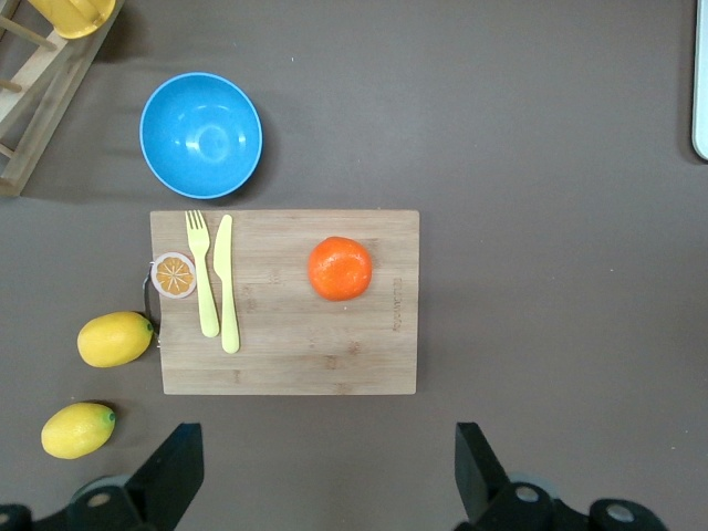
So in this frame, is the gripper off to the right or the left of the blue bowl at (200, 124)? Right
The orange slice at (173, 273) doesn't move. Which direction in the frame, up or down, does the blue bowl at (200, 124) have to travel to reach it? Down
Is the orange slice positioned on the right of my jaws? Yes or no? No
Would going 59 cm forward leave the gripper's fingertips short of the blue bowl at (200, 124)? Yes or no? No
